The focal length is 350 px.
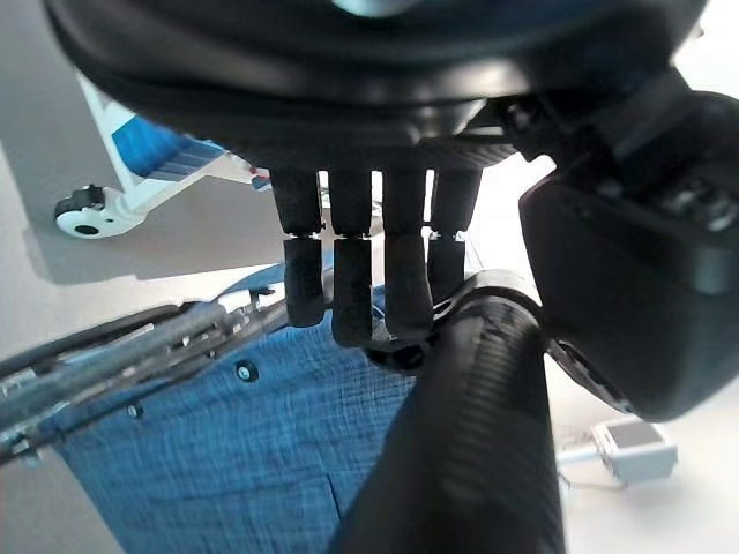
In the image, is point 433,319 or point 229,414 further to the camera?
point 229,414

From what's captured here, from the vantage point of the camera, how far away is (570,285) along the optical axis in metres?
0.07

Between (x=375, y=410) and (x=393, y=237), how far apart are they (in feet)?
0.34

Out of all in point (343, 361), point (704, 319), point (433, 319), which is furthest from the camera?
point (343, 361)

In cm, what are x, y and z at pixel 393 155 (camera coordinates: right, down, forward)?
(0.2, -3.4, 8.9)

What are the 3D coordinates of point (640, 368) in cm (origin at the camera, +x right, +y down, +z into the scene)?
(4.6, 1.4, 6.3)

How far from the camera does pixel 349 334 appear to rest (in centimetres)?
12.1

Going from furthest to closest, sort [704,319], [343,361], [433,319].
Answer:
1. [343,361]
2. [433,319]
3. [704,319]

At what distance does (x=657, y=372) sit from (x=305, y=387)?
0.582ft

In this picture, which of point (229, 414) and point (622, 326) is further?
point (229, 414)

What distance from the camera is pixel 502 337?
79mm

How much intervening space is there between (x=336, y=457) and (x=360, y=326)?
0.12 m

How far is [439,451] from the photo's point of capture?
0.167 feet

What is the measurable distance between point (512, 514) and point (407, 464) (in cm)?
1.5

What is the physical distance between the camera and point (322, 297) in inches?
5.14

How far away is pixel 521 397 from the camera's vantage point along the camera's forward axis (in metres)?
0.06

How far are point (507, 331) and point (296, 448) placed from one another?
0.18 m

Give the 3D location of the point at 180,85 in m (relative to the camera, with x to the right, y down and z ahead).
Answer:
(-0.031, -0.031, 0.053)

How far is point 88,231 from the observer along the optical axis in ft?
2.55

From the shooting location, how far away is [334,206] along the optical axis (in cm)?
12.9

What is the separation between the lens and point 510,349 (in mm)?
75

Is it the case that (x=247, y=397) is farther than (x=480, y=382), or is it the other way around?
(x=247, y=397)

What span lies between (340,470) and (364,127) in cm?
19.5
